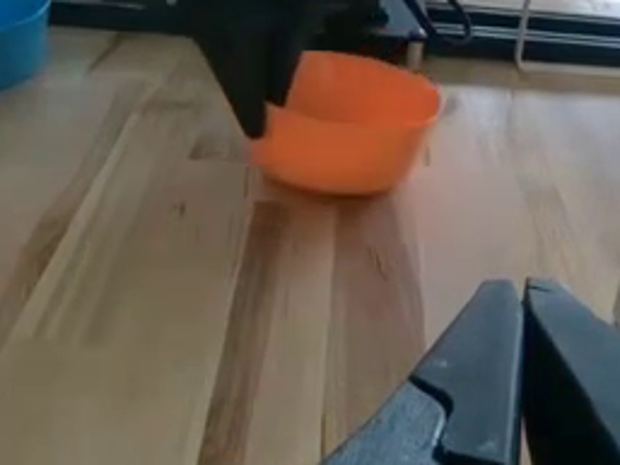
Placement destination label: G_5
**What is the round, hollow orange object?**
A bowl

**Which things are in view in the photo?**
Orange bowl, blue container, wooden surface, dark gripper parts, cable

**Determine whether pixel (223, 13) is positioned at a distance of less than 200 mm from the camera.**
No.

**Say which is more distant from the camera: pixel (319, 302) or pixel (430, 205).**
Pixel (430, 205).

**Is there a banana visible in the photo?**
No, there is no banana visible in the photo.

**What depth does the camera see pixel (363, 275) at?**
389 mm.

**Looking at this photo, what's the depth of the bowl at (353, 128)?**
411 mm.

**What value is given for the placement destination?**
The placement destination is given as G_5.

